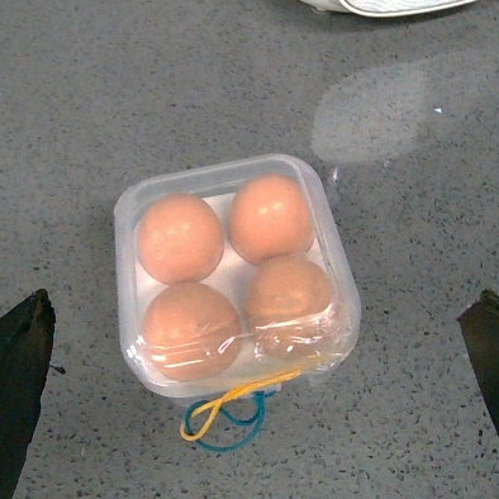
The off-center distance of the topmost egg near column 269, row 221 from the gripper centerline is 17 millimeters right.
Counting only the direction the gripper points, the topmost egg near column 269, row 221 is ahead of the jaw tips by 111 millimeters.
